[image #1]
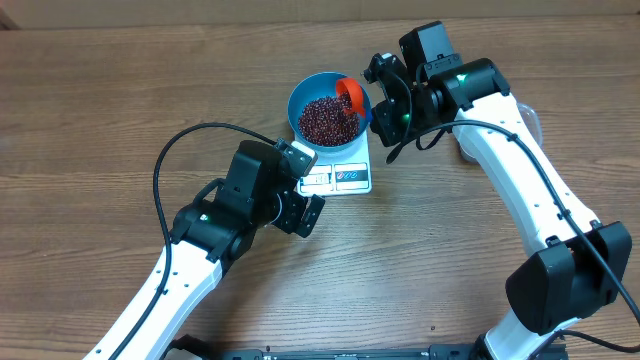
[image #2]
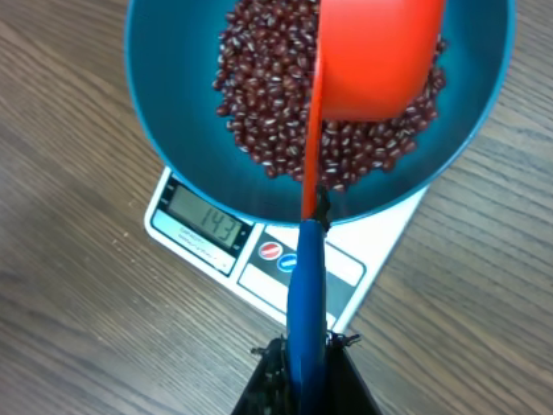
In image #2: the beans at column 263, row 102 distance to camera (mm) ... 229
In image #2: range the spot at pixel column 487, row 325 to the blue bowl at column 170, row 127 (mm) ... 210
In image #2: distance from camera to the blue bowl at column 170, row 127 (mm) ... 208
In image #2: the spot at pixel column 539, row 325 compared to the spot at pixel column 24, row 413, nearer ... spot at pixel column 539, row 325
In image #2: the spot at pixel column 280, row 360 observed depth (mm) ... 80
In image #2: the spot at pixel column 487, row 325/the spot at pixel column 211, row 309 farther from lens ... spot at pixel column 211, row 309
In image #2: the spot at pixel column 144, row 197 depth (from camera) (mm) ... 317
